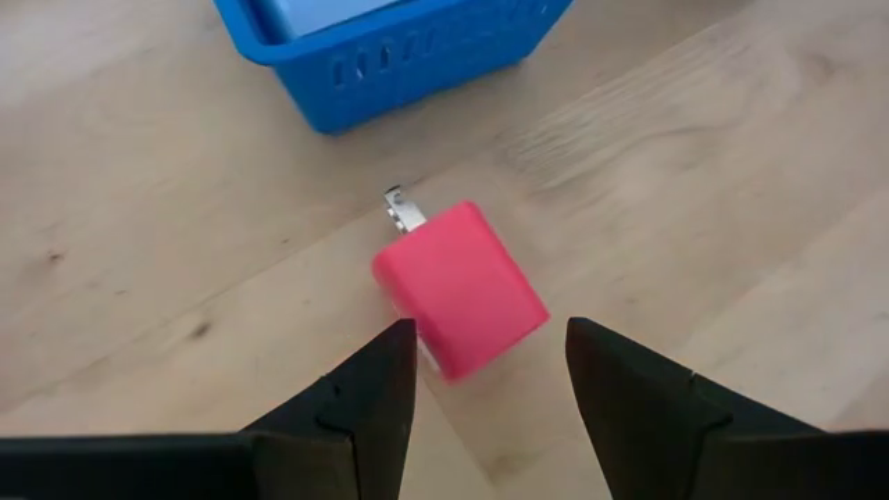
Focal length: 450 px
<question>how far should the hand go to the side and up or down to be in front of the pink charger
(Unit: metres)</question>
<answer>left: 0.010 metres and up: 0.013 metres</answer>
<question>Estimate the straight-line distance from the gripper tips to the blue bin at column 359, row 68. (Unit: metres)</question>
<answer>approximately 0.082 metres</answer>
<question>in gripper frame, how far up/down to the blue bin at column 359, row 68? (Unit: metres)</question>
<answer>up: 0.062 metres</answer>
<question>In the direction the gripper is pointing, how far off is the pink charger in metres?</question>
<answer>approximately 0.006 metres</answer>
